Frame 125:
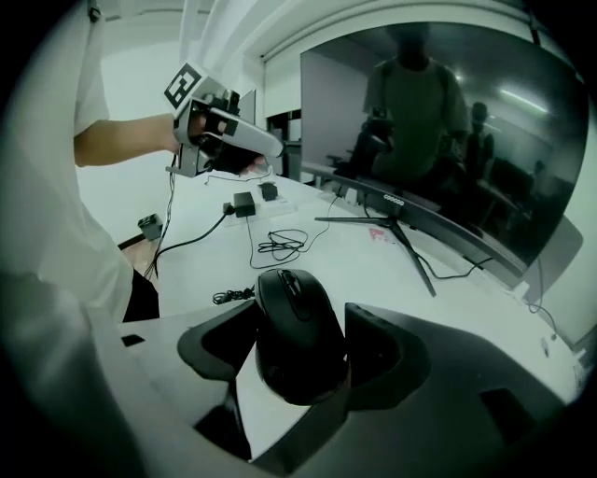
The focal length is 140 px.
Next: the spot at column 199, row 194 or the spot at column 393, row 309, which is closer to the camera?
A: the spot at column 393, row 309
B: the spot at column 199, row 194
A
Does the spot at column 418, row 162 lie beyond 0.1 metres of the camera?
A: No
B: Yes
B
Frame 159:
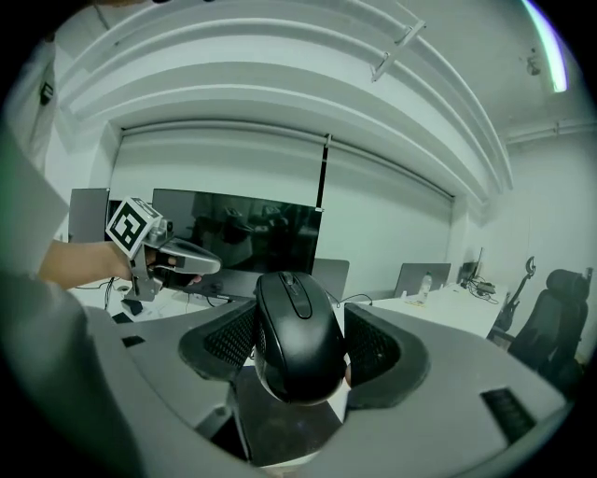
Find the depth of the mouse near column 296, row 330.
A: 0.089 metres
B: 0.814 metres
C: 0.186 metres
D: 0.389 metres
A
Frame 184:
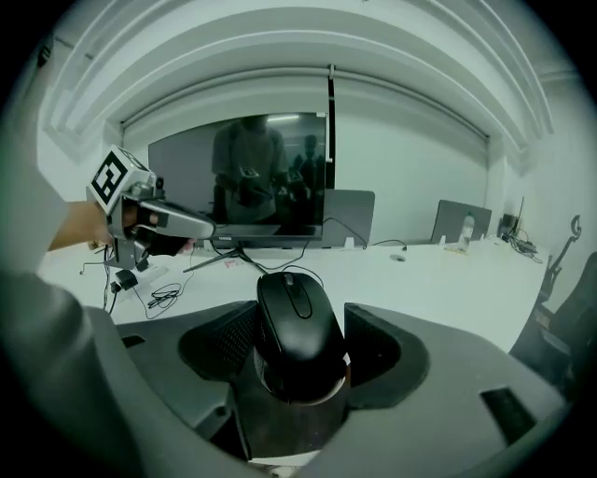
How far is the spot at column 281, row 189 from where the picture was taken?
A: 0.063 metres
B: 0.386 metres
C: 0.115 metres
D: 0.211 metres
B
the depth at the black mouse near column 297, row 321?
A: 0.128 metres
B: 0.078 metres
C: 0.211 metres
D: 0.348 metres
B
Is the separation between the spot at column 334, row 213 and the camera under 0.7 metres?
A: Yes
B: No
A
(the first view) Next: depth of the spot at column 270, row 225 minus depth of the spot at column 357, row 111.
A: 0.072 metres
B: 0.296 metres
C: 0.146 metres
C
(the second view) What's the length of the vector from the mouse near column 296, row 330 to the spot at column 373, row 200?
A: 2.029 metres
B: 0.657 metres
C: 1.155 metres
C
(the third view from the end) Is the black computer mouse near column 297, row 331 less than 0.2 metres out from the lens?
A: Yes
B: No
A
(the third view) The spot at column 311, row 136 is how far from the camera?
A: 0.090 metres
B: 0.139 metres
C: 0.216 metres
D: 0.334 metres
D
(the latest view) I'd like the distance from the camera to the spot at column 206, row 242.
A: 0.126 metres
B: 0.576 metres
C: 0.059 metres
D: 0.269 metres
B
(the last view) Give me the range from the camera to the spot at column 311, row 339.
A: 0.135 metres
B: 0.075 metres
B
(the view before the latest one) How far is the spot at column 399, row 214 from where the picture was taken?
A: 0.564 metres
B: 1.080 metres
B
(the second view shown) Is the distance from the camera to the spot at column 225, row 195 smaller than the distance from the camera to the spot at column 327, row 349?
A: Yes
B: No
B
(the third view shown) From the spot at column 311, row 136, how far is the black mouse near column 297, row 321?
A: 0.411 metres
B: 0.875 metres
A
